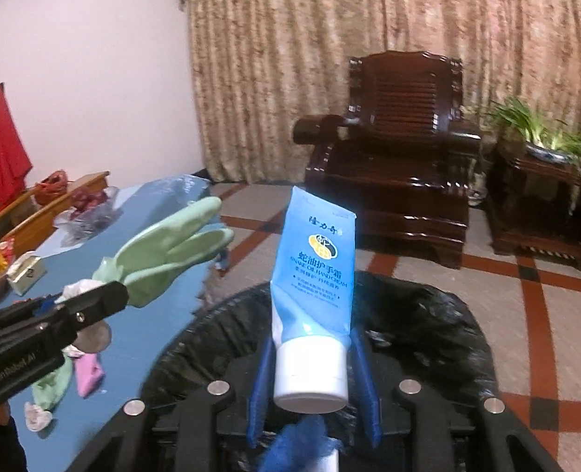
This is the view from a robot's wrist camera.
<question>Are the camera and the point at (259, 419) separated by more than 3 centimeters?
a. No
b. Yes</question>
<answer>b. Yes</answer>
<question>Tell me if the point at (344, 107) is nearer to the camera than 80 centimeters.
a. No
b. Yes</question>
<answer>a. No</answer>
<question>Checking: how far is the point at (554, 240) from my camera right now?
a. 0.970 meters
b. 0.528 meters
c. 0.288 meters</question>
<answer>a. 0.970 meters</answer>
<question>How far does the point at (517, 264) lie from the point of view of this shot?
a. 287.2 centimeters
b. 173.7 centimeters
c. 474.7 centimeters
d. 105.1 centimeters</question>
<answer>d. 105.1 centimeters</answer>
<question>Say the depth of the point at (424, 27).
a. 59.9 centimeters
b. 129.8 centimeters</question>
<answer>b. 129.8 centimeters</answer>
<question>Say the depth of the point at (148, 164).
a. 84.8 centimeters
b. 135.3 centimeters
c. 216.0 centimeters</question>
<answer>c. 216.0 centimeters</answer>
